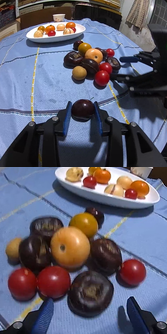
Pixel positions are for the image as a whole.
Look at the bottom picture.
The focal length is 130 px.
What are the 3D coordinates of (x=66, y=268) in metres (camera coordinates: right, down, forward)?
(-0.019, 0.020, 0.148)

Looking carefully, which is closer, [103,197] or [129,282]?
[129,282]

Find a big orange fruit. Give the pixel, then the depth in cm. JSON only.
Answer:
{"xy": [69, 250], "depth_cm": 13.2}

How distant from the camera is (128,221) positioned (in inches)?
8.89

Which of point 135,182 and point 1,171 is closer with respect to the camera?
point 135,182

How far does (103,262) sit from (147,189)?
9.54 inches

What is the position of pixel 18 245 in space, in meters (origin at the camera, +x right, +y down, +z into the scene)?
(-0.071, -0.007, 0.131)

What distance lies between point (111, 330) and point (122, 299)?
0.124 ft

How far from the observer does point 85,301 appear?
0.351 ft

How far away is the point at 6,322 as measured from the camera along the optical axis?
10.0 centimetres

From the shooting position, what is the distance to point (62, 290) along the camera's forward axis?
0.366ft

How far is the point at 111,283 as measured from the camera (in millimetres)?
119

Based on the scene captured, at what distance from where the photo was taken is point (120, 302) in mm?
128

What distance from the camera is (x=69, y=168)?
0.320 metres

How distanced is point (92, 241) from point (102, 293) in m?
0.061

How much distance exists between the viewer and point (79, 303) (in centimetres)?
10.7

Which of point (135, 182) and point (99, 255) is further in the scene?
point (135, 182)

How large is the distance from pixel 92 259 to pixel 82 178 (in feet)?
0.907
